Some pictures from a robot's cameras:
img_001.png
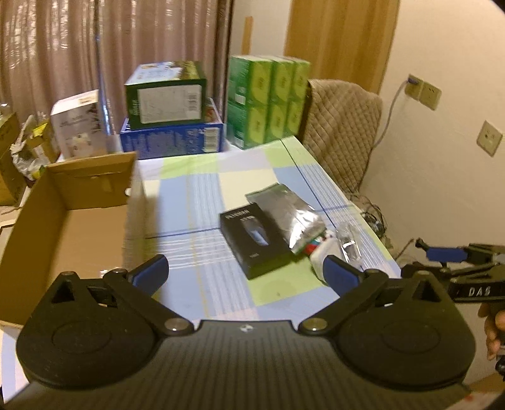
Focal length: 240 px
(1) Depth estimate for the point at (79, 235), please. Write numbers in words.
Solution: Three hundred eighty-nine millimetres.
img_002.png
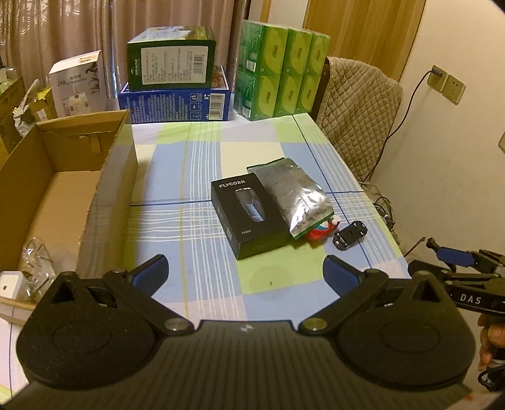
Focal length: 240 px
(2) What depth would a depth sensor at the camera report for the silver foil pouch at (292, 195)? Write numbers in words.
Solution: Three hundred sixty-six millimetres.
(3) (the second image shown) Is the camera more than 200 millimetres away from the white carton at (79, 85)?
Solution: Yes.
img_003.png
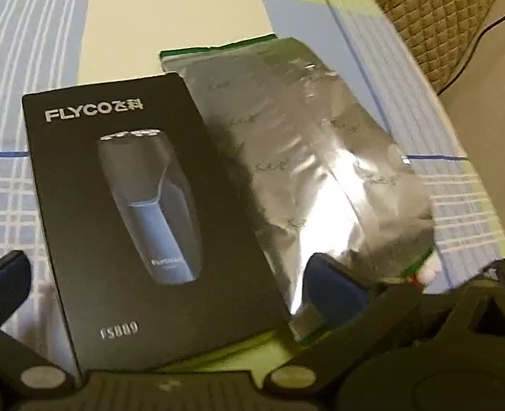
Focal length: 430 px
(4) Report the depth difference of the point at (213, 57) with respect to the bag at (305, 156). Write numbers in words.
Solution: Fifty-four millimetres.
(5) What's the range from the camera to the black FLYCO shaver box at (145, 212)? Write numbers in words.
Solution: One hundred fifty-six millimetres.
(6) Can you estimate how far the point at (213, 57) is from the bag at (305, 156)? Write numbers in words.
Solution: Ninety-seven millimetres.
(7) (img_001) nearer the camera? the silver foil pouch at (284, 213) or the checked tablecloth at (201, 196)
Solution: The silver foil pouch.
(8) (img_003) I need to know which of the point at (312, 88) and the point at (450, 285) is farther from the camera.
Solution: The point at (450, 285).
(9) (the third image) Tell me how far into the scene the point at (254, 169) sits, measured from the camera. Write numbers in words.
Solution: One hundred ninety-three millimetres.
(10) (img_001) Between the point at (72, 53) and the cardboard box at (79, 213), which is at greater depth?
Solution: The point at (72, 53).
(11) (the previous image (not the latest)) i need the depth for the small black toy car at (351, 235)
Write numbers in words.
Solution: Three hundred sixty-nine millimetres.
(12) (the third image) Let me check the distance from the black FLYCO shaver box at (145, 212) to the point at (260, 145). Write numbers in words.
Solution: Sixty-seven millimetres.
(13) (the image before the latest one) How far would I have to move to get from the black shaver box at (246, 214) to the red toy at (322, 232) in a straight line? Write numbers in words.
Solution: One hundred twenty millimetres.
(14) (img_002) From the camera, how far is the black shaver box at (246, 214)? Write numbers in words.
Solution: Three hundred thirty-nine millimetres.
